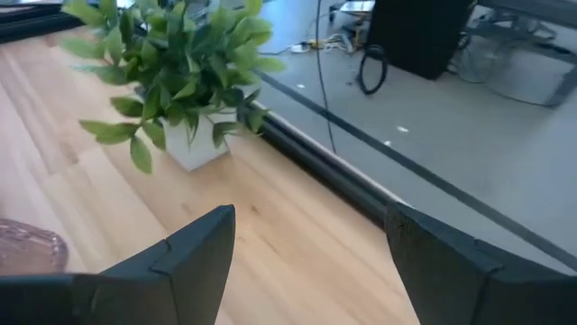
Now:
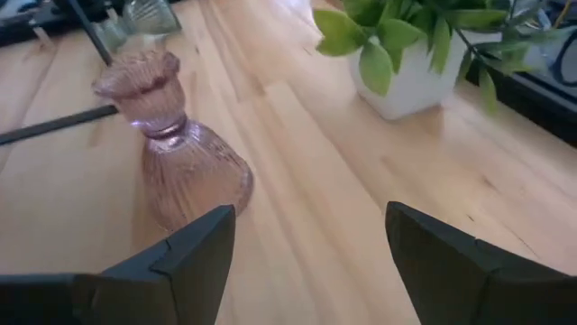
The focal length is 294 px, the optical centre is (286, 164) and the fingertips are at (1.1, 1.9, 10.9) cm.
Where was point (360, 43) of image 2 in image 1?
[129, 135]
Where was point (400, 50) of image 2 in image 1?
[163, 134]
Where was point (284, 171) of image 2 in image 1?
[97, 233]
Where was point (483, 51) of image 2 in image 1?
[220, 129]
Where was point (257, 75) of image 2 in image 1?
[70, 143]
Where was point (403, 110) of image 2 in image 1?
[196, 163]
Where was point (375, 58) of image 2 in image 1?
[139, 146]
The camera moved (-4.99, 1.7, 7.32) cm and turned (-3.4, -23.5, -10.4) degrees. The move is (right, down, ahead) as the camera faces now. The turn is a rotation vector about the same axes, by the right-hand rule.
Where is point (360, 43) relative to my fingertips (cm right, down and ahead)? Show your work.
Same point in image 1: (129, 135)
Lens distortion: small
Corrected for the turn = (129, 135) rotated by (3.4, 23.5, 10.4) degrees = (269, 107)
Parallax in x = 269 - 360 = -91 px
Pixels from centre = 269 - 286 = -17 px
Depth = (focal length * move right - pixels from centre * move ahead) / parallax = (294 * (-4.99) - (-17) * 7.32) / (-91) = (-1467.06 - (-124.44)) / (-91) = -1342.62 / (-91) = 14.8 cm
Right of the camera = (x - centre x) * depth / focal length = (360 - 286) * 14.8 / 294 = 3.7 cm
Down from the camera = (y - centre y) * depth / focal length = (43 - 164) * 14.8 / 294 = -6.1 cm
Offset = (right, down, depth) - fingertips = (3.7, -6.1, 14.8) - (1.1, 1.9, 10.9) = (2.6, -8.0, 3.9) cm
Between the fingers? no
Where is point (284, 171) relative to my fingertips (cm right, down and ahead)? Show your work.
Same point in image 1: (97, 233)
Lens distortion: small
Corrected for the turn = (97, 233) rotated by (3.4, 23.5, 10.4) degrees = (233, 186)
Parallax in x = 233 - 284 = -51 px
Pixels from centre = 233 - 286 = -53 px
Depth = (focal length * move right - pixels from centre * move ahead) / parallax = (294 * (-4.99) - (-53) * 7.32) / (-51) = (-1467.06 - (-387.96)) / (-51) = -1079.1 / (-51) = 21.2 cm
Right of the camera = (x - centre x) * depth / focal length = (284 - 286) * 21.2 / 294 = -0.1 cm
Down from the camera = (y - centre y) * depth / focal length = (171 - 164) * 21.2 / 294 = 0.5 cm
Offset = (right, down, depth) - fingertips = (-0.1, 0.5, 21.2) - (1.1, 1.9, 10.9) = (-1.2, -1.4, 10.3) cm
Between the fingers? no
